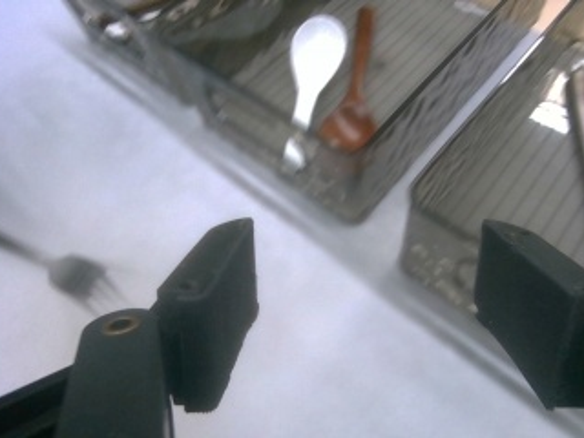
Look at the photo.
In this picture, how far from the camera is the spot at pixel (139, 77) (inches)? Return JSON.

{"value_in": 13.6}

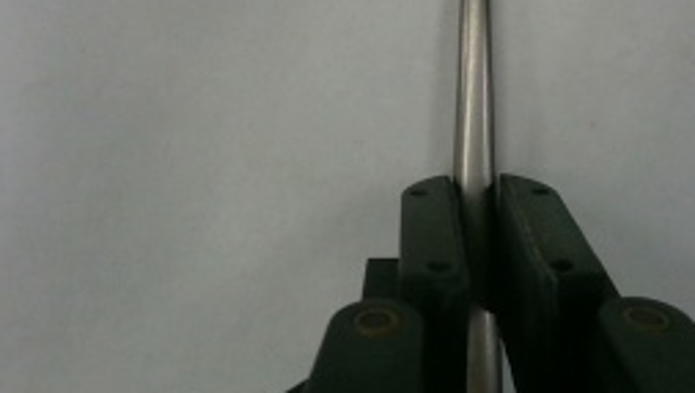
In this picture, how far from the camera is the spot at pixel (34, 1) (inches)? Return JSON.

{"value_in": 4.7}

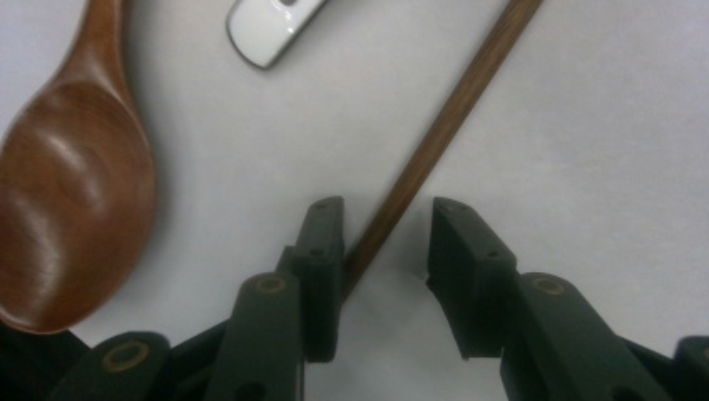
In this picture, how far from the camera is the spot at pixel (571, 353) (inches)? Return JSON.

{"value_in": 2.0}

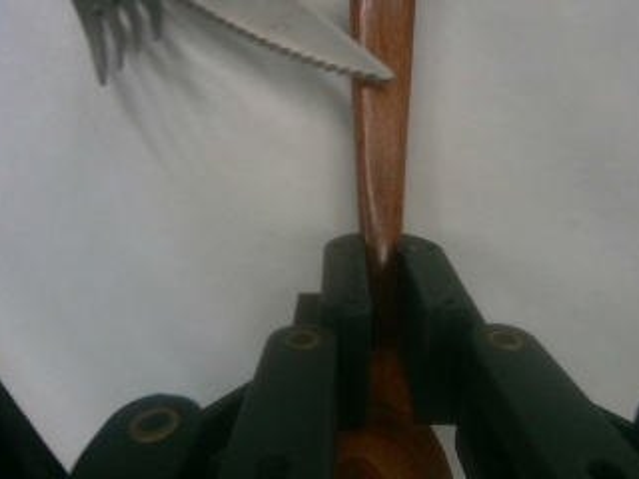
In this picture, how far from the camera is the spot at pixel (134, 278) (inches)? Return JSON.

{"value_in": 4.9}

